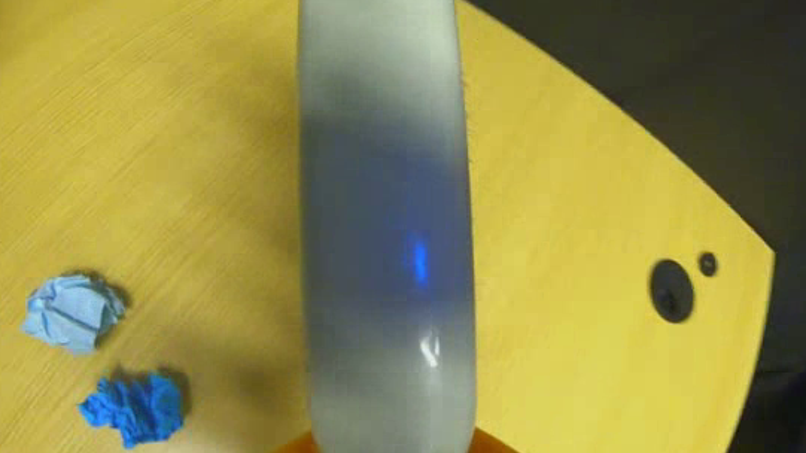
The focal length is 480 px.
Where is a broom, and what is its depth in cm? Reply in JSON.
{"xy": [383, 233], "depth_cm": 8.1}
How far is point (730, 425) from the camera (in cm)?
28.8
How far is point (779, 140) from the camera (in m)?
0.327
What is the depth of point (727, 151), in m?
0.379
